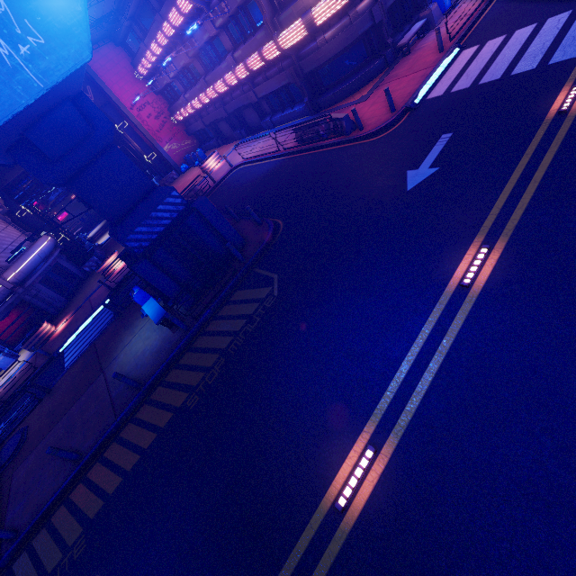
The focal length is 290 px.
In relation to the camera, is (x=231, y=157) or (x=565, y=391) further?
(x=231, y=157)

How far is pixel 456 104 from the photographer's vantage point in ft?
36.4

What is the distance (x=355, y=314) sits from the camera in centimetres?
756

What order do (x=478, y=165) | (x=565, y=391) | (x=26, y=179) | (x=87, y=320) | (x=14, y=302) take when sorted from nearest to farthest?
(x=565, y=391), (x=478, y=165), (x=87, y=320), (x=14, y=302), (x=26, y=179)

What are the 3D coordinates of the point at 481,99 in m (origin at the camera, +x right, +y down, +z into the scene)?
(7.00, -6.81, 10.40)

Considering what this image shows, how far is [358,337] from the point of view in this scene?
7074mm

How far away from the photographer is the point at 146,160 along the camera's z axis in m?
35.0

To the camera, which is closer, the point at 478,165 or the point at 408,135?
the point at 478,165

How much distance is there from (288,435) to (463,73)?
15.7 metres

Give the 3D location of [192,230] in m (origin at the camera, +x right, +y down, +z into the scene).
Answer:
(-3.91, -2.33, 11.73)

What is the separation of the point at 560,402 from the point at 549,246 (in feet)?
10.7

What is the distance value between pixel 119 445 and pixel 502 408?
35.5 feet

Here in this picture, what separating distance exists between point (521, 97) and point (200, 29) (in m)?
21.0

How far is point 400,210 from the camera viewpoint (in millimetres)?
9102

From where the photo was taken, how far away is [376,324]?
23.0 feet

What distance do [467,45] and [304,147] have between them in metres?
8.87

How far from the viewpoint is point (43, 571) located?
7973mm

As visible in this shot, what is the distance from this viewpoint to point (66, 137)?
8.95 metres

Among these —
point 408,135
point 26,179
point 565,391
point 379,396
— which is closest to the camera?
point 565,391

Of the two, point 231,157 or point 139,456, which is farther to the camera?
point 231,157

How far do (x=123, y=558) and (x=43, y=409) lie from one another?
35.5ft

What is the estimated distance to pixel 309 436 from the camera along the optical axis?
621 cm

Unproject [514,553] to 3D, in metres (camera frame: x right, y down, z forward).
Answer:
(2.95, 3.46, 3.76)
